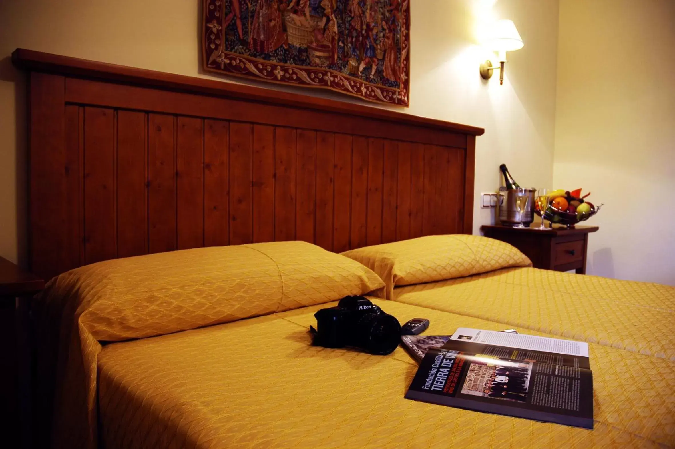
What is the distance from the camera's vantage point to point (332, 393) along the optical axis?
32.7 inches

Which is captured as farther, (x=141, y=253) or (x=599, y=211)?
(x=599, y=211)

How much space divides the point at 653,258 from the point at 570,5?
1.87 m

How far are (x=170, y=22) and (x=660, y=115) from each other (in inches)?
119

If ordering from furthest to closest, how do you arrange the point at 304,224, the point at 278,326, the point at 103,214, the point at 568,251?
the point at 568,251 → the point at 304,224 → the point at 103,214 → the point at 278,326

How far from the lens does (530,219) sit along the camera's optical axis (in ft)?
9.11

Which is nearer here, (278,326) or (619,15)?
(278,326)

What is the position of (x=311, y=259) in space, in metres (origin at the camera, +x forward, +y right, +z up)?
(1.47, -0.08, -0.11)

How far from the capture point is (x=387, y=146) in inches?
86.7

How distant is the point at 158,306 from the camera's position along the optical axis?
112cm

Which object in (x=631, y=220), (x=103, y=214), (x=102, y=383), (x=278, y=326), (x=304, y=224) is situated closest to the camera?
(x=102, y=383)

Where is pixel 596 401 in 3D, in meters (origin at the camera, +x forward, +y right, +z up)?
(0.80, 0.44, -0.30)

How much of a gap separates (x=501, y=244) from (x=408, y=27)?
111 centimetres

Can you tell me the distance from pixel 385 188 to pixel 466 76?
94cm

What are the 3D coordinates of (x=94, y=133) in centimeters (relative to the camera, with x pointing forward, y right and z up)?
(141, -72, 27)

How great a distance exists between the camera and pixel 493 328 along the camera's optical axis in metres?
1.21

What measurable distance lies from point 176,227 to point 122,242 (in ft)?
0.57

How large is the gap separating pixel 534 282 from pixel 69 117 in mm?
1676

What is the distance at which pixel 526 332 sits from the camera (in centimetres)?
119

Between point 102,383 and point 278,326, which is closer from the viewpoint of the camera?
point 102,383

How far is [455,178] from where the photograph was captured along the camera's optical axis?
8.30ft

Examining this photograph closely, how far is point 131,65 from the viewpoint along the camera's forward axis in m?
1.49

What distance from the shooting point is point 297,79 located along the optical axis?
1.84 m
